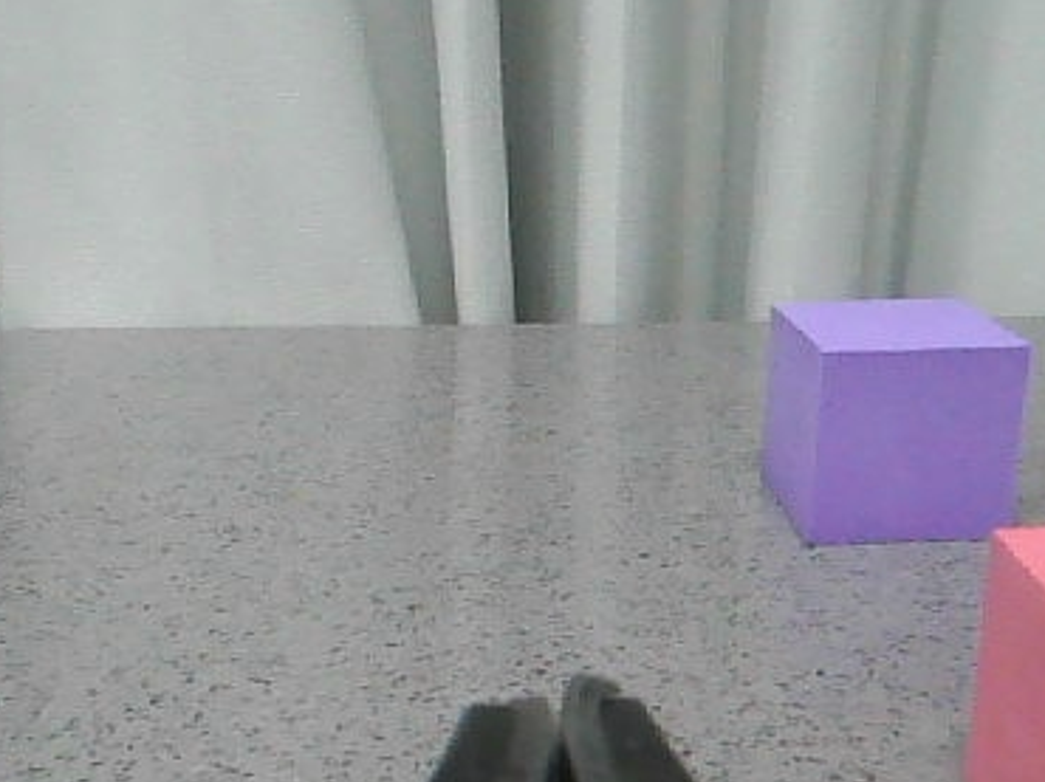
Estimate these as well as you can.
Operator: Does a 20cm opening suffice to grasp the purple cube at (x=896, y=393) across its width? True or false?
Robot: True
